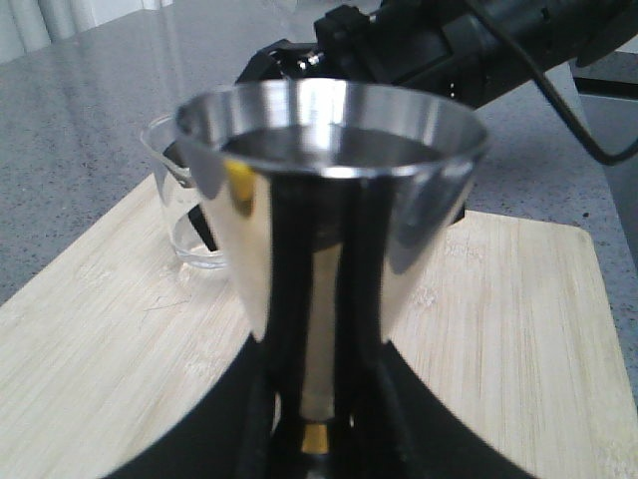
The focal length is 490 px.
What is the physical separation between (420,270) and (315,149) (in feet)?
0.097

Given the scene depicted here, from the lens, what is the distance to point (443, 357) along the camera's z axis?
21.3 centimetres

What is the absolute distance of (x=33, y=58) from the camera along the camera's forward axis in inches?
23.06

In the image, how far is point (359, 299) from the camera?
6.4 cm

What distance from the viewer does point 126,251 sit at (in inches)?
10.58

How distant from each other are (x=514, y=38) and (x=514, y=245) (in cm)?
11.2

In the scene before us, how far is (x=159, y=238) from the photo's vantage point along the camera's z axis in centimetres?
27.9

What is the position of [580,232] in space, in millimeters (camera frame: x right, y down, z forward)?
(152, 7, 289)

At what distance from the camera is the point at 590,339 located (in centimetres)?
22.2

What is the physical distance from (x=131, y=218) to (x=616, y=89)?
0.680m

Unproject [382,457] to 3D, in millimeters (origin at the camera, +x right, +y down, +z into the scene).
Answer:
(8, 31, 65)

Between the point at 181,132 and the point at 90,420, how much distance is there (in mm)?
166

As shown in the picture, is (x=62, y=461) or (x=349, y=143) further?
(x=62, y=461)

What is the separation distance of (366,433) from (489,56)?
0.631ft

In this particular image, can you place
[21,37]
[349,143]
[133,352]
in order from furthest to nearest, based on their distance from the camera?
[21,37] > [133,352] > [349,143]

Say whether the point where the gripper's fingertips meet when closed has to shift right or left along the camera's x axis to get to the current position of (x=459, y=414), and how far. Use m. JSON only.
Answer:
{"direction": "right", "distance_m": 0.054}

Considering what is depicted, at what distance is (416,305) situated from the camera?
0.237 m

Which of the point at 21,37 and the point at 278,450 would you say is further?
the point at 21,37

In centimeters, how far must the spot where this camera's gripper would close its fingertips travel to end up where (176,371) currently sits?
11.1

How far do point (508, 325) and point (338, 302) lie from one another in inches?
7.41

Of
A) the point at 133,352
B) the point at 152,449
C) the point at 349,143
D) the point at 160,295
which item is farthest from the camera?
the point at 160,295

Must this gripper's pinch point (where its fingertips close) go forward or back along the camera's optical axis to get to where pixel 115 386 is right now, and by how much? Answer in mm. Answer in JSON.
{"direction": "forward", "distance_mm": 84}

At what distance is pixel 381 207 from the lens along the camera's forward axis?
0.177 ft

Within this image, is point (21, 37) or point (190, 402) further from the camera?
point (21, 37)

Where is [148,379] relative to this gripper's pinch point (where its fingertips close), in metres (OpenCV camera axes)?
(-0.070, 0.033, 0.087)

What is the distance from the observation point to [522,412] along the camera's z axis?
19.1 cm

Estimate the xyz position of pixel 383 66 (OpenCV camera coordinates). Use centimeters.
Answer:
(2.7, -6.5, 21.0)
